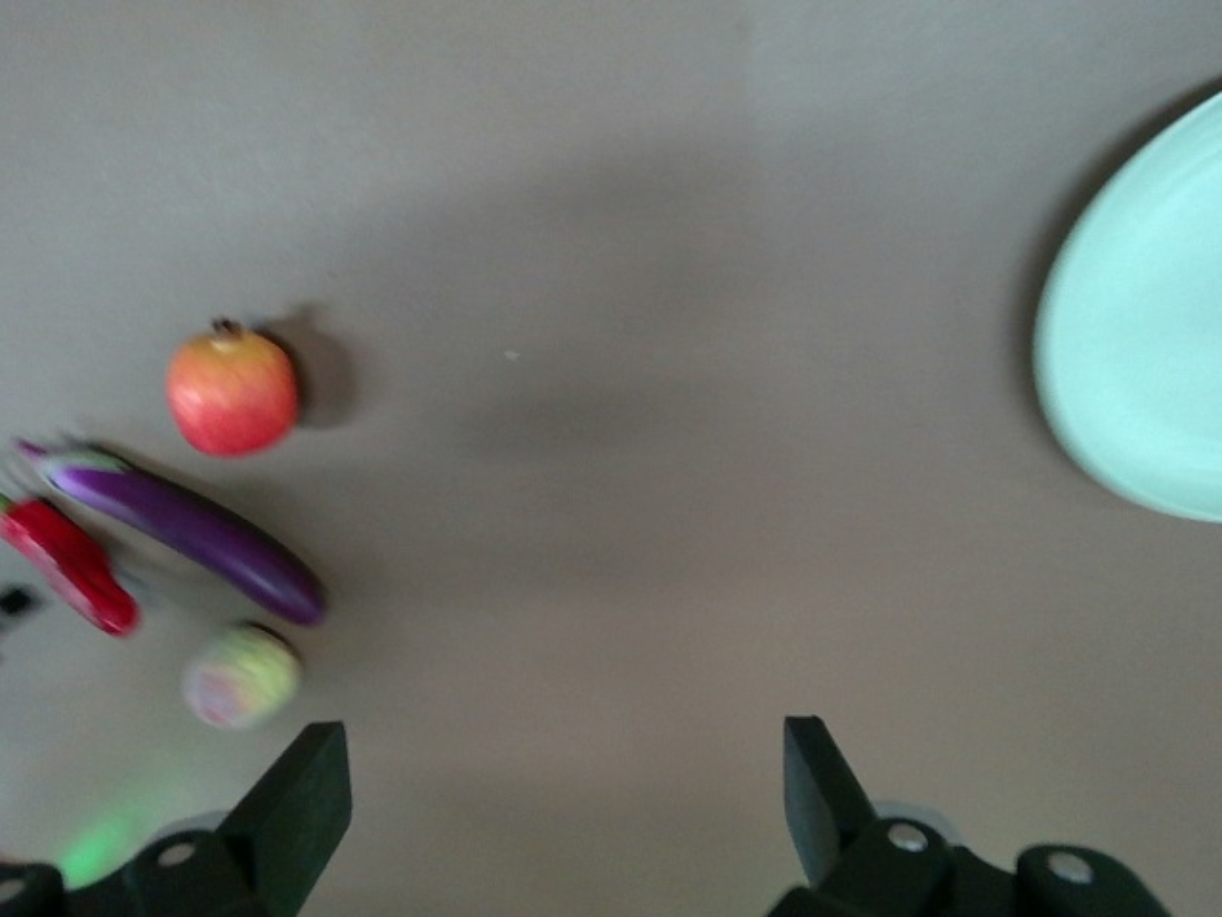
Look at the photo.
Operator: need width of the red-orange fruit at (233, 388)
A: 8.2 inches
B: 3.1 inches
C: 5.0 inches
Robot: B
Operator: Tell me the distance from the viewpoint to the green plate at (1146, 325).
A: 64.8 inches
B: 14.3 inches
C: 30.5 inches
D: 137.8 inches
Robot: B
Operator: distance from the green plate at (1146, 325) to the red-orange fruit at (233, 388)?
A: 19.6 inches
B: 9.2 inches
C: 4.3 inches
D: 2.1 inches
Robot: A
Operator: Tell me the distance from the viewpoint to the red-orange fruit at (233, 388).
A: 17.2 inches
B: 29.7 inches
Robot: A
